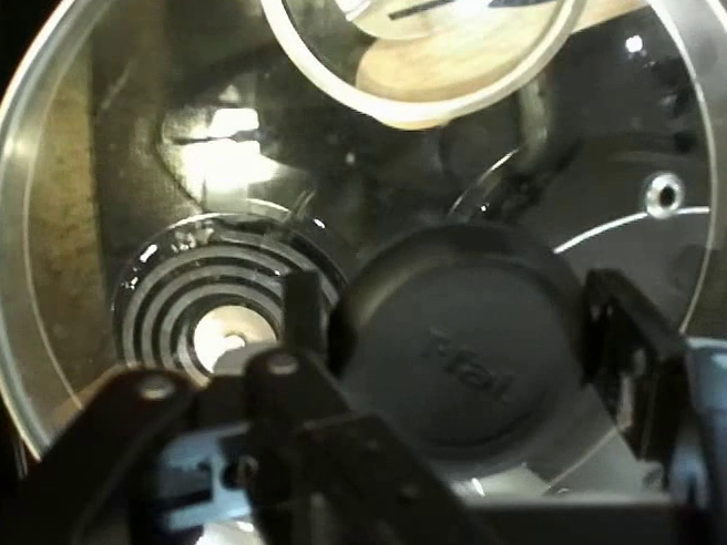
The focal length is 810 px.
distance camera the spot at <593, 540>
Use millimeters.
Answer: 94 mm
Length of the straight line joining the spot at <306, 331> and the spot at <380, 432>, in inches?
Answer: 1.6 in
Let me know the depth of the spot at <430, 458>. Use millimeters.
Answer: 158 mm
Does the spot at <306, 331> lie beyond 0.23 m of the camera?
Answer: no
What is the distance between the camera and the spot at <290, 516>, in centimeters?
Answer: 11.0 cm
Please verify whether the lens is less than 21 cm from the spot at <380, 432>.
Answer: yes
